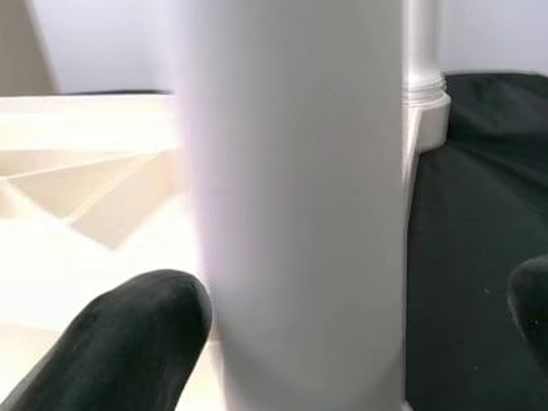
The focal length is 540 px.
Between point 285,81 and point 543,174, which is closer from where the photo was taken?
point 285,81

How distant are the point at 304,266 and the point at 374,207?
15mm

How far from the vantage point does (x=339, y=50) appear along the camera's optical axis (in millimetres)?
78

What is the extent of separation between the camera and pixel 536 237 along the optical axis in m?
0.29

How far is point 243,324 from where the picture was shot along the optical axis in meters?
0.09

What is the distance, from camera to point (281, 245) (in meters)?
0.09

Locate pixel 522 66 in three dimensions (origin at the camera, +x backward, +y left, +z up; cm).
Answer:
(-50.6, -24.2, 13.6)

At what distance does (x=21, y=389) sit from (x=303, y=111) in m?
0.05

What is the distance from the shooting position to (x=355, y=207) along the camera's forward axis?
85 mm

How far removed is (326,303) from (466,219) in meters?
0.24

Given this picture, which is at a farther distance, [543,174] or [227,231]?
[543,174]

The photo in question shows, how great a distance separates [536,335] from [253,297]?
1.95 inches

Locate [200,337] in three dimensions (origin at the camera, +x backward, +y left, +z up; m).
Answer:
(-0.093, 0.013, -0.023)

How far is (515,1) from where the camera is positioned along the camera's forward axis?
488mm

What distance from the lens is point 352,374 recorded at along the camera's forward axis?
0.09 metres

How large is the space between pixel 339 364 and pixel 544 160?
343 mm

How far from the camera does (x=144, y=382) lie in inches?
2.89

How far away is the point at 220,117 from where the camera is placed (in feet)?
0.27

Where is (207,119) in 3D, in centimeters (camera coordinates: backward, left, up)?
(-8.4, 1.0, 1.3)

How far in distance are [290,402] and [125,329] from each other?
0.04m

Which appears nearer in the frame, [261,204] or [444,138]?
[261,204]
